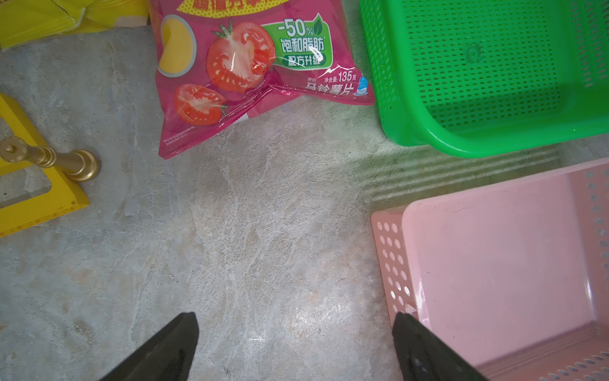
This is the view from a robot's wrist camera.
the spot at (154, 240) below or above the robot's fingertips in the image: above
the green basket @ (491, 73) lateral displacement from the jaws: 274 millimetres to the right
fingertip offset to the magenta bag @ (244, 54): 40 millimetres to the left, 106 millimetres up, 126 millimetres forward
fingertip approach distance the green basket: 278 millimetres
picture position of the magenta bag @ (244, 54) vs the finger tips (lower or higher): higher
